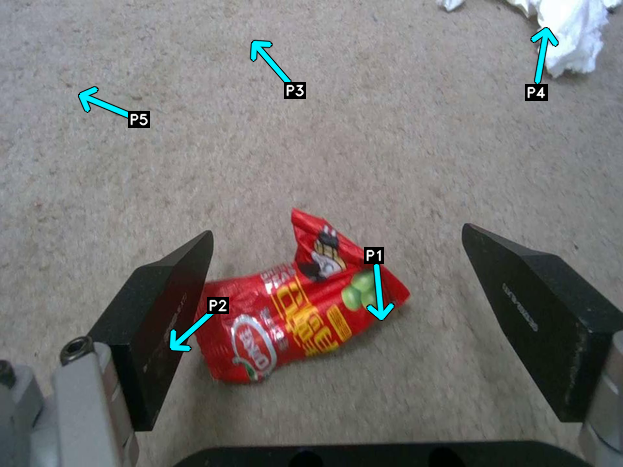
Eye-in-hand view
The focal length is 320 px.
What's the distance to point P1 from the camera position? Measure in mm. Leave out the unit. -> 131
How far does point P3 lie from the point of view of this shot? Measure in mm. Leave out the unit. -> 206
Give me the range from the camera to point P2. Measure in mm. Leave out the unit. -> 95
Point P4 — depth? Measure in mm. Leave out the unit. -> 220
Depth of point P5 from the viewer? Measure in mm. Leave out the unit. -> 173
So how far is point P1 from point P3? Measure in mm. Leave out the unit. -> 156
